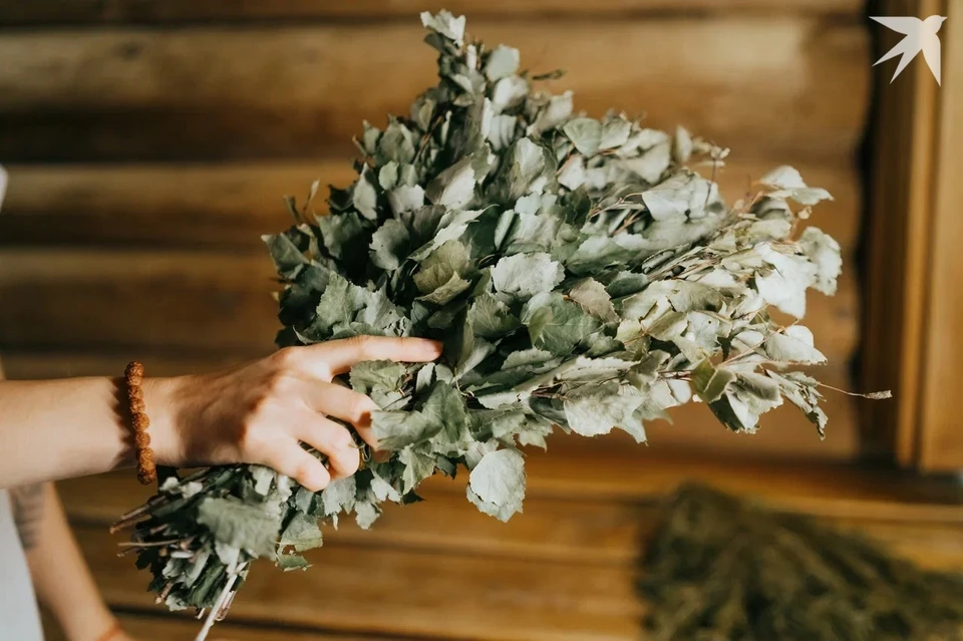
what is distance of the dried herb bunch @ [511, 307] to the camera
The range from the camera to the dried herb bunch @ [511, 307] is 22.5 inches.
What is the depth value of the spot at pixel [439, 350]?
From the lens, the spot at pixel [439, 350] is about 22.3 inches away.
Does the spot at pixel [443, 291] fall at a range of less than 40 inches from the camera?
Yes
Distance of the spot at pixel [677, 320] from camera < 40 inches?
Yes
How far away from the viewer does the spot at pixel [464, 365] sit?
From where the picture was taken, the spot at pixel [464, 365] is about 22.1 inches away.
